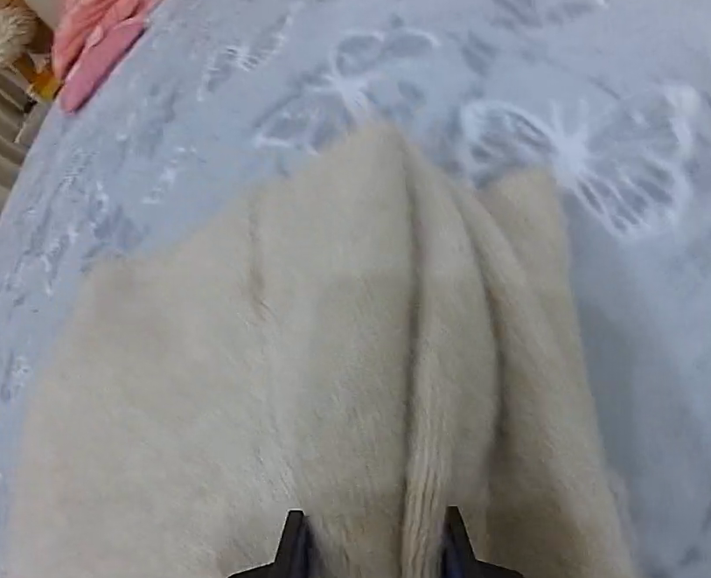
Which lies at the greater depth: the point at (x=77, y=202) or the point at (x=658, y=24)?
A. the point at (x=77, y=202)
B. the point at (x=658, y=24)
A. the point at (x=77, y=202)
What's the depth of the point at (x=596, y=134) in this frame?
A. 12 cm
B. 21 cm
B. 21 cm
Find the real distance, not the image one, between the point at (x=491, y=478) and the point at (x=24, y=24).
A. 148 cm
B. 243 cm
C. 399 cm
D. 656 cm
B. 243 cm
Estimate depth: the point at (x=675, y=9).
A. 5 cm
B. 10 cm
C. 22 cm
C. 22 cm
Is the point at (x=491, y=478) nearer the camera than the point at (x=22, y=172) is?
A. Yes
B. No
A. Yes
